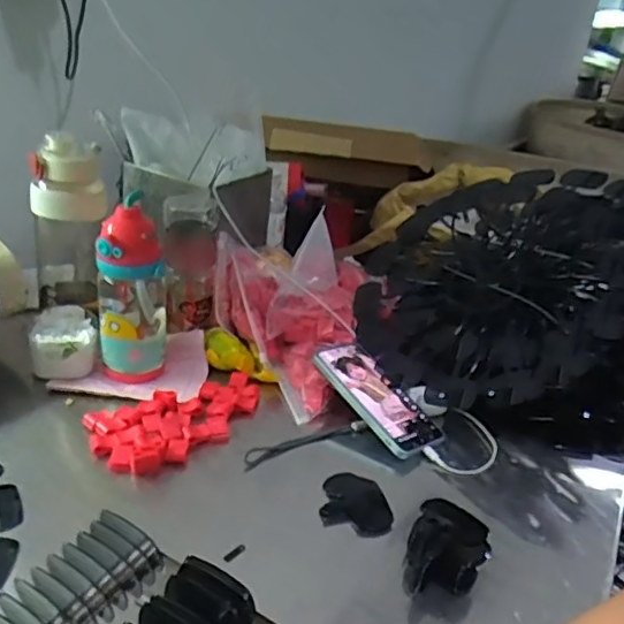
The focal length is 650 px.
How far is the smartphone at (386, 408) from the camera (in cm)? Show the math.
Edges: (323, 348), (424, 448)
Real span parallel to the image plane ≈ 15.9 cm
Span in the image = √((424 - 323)² + (448 - 348)²) = 142 px
Distance from the camera = focal length × real span / span in the image = 650 × 15.9 / 142 = 72.8 cm
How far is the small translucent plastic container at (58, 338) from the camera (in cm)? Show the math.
Edges: (63, 305), (63, 379)
Real span parallel to the image plane ≈ 8.9 cm
Span in the image = 379 - 305 = 74 px
Distance from the camera = focal length × real span / span in the image = 650 × 8.9 / 74 = 78.2 cm
